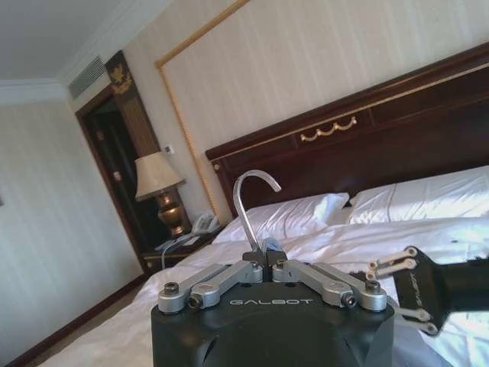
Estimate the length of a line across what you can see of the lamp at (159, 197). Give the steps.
Real size: about 59.6 cm
Endpoints: (154, 153), (163, 222)
Size in the image = sqrt((163 - 154)^2 + (222 - 153)^2) = 70 px
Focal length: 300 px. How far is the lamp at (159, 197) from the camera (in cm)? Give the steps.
Distance = focal length * real size / size in the image = 300 * 59.6 / 70 = 255.4 cm
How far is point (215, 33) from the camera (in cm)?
207.7
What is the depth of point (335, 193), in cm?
191.2
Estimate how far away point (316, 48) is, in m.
1.739
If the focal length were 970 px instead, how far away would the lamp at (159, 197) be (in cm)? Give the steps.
Distance = focal length * real size / size in the image = 970 * 59.6 / 70 = 825.9 cm
